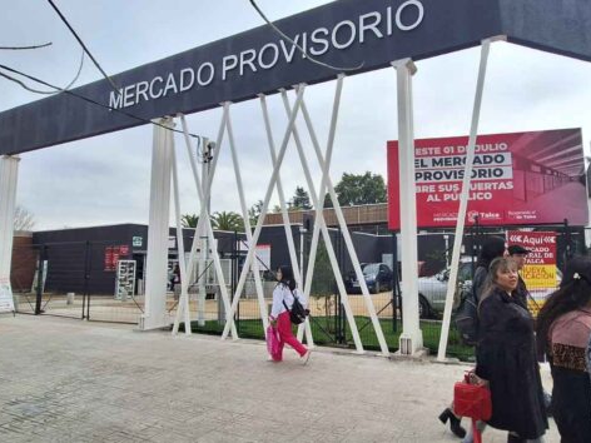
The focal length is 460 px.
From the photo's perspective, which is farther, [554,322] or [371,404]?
[371,404]

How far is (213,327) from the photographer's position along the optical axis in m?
11.0

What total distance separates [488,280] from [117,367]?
5957 millimetres

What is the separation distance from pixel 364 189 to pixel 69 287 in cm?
3123

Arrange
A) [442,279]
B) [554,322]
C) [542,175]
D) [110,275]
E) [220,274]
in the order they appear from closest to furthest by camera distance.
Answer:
[554,322], [220,274], [442,279], [542,175], [110,275]

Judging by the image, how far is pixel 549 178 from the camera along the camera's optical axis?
14.3 metres

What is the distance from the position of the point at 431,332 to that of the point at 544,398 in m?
6.64

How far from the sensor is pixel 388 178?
1530 centimetres

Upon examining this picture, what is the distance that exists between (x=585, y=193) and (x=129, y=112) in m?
13.9

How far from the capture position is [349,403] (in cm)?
489

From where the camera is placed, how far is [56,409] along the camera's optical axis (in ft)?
17.4

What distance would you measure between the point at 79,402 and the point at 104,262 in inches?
839

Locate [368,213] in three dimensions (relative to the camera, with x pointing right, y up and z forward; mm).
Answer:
(4879, 537, 29840)

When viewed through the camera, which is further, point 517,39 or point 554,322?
point 517,39

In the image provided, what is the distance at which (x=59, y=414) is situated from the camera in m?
5.12

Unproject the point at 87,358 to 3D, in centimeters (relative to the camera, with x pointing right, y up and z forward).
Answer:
(-332, -222, 793)

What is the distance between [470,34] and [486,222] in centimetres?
967

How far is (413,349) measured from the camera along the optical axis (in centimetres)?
683

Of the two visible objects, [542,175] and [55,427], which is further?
[542,175]

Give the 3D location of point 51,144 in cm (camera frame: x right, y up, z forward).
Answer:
(-632, 203, 1302)

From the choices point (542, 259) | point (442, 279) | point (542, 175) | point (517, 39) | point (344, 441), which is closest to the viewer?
point (344, 441)

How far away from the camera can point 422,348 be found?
23.3ft

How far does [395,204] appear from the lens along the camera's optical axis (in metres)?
15.2
